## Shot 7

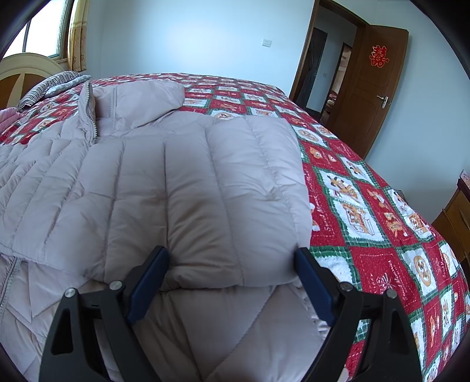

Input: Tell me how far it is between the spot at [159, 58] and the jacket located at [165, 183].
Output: They're about 221.9 cm apart.
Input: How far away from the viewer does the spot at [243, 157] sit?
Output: About 14.9 cm from the camera.
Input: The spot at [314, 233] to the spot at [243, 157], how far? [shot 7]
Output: Best guess: 10.2 cm.
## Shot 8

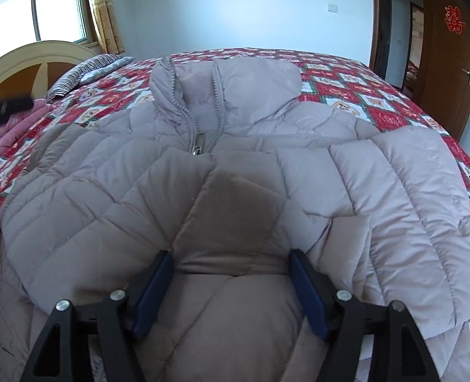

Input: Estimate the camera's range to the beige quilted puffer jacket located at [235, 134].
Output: Roughly 21.0 cm.
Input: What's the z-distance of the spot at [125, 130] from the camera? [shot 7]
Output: 22.2 cm.
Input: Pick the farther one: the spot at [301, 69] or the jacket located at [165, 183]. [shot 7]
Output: The spot at [301, 69] is further.
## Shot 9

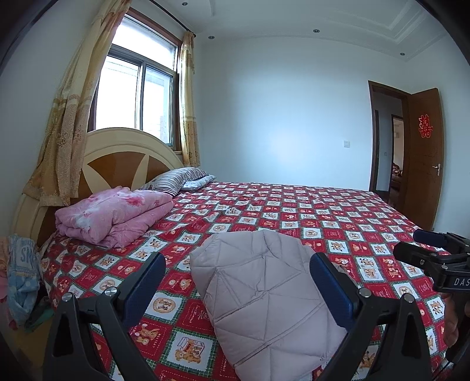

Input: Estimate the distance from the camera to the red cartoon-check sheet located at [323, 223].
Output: Around 76.1 cm.
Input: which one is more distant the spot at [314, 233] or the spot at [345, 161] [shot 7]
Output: The more distant is the spot at [345, 161].
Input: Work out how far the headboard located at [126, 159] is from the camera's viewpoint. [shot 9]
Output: I'd estimate 115.8 cm.
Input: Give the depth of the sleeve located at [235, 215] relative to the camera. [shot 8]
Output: Maybe 11.1 cm.
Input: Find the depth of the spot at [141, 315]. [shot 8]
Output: Maybe 6.2 cm.
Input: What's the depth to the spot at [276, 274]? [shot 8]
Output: Somewhere near 10.4 cm.
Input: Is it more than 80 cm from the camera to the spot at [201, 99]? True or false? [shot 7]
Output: false
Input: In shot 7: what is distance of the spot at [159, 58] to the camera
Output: About 146.4 cm from the camera.
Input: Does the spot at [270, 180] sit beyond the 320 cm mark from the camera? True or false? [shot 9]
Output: false
